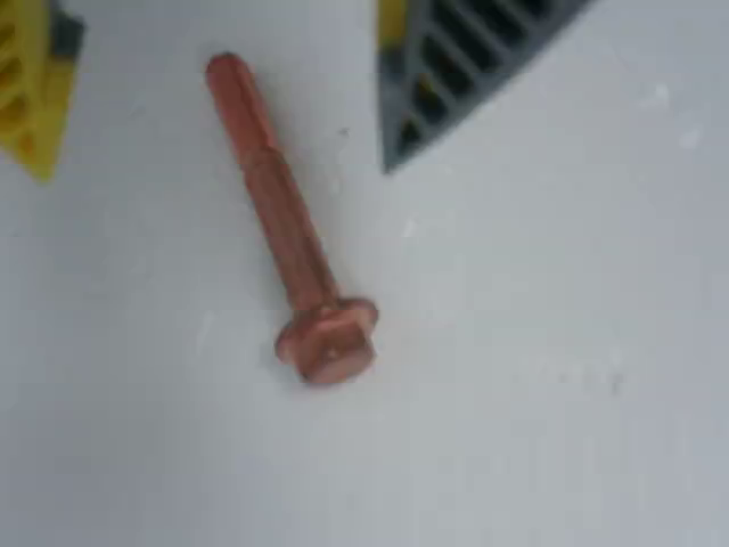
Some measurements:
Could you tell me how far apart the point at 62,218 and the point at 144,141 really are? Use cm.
The distance from the point at 62,218 to the point at 144,141 is 3.8cm.
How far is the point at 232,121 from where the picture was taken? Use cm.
Along the camera's viewing axis, the point at 232,121 is 18.3cm out.
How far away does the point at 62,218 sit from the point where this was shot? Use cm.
From the viewpoint of this photo, the point at 62,218 is 17.9cm away.
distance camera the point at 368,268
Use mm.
The camera is separated from the point at 368,268 by 209mm.
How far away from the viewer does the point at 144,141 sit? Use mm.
The point at 144,141 has a depth from the camera of 184mm.
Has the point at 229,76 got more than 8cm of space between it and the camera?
yes
